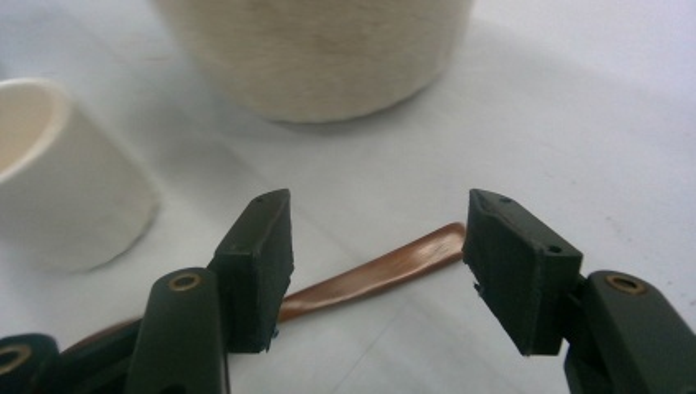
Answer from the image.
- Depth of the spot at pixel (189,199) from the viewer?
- Relative to the camera, the spot at pixel (189,199) sits at a depth of 7.5 in.
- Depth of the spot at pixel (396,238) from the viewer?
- Relative to the camera, the spot at pixel (396,238) sits at a depth of 6.5 in.
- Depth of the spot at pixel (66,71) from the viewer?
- Relative to the camera, the spot at pixel (66,71) sits at a depth of 10.5 in.
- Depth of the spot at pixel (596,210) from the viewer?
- Relative to the camera, the spot at pixel (596,210) sits at a depth of 6.4 in.
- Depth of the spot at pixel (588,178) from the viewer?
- Relative to the camera, the spot at pixel (588,178) sits at a depth of 6.7 in.
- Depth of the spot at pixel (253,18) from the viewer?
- Relative to the camera, the spot at pixel (253,18) sits at a depth of 5.3 in.
